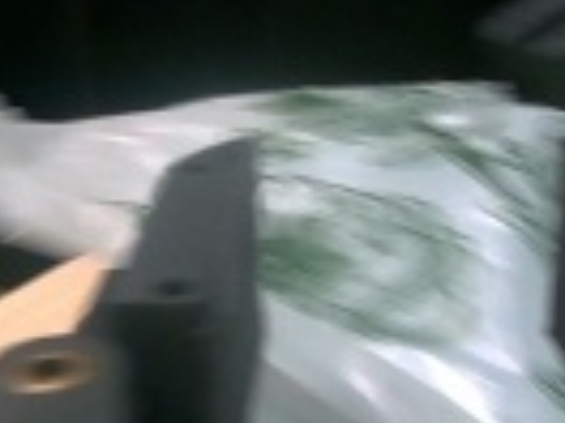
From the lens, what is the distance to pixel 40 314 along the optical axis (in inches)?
24.50

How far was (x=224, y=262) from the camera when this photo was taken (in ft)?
0.267

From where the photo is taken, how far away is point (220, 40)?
1644 mm

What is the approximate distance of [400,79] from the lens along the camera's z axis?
4.846 feet

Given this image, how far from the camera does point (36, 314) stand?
62.2 centimetres

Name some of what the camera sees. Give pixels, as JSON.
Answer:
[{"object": "blurred bag", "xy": [421, 352]}]

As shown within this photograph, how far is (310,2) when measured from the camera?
152.1 cm

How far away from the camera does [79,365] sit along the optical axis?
0.232 feet
